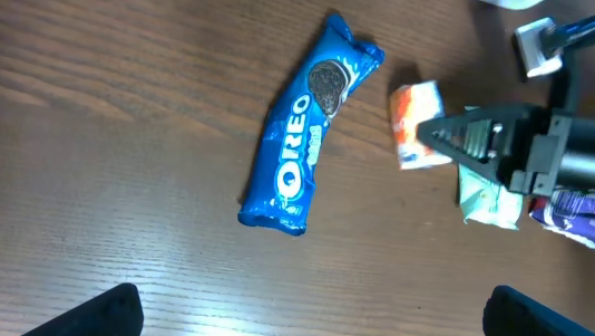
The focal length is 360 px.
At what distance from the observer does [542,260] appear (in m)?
0.411

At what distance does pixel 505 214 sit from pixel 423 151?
124 mm

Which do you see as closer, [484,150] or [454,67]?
[484,150]

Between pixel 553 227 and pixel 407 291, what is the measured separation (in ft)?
0.561

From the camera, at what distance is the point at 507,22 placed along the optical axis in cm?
37.8

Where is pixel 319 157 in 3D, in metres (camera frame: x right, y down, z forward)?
(0.021, -0.009, 0.337)

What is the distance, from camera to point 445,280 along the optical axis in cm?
38.0

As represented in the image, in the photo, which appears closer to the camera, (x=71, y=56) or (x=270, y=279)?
(x=71, y=56)

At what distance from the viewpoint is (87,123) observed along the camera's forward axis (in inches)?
11.39

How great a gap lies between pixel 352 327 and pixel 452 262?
129 mm

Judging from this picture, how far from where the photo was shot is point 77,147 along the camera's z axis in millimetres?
289

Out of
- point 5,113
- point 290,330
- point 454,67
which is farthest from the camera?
point 454,67

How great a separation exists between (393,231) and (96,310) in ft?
1.043

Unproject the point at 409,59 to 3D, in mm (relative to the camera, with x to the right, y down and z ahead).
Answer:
(110, -106, 353)

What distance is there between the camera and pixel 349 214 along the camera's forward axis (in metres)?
0.348

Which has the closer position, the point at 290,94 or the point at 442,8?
the point at 290,94

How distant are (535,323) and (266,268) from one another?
0.278 meters

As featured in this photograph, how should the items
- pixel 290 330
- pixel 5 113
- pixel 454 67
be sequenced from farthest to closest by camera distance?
1. pixel 454 67
2. pixel 290 330
3. pixel 5 113

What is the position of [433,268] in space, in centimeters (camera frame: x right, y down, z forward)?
(14.5, 10.7, 37.5)

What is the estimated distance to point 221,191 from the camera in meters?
0.317

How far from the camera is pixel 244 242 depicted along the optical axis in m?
0.325

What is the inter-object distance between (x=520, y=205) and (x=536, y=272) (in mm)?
109

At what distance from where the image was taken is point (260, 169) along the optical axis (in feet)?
1.010
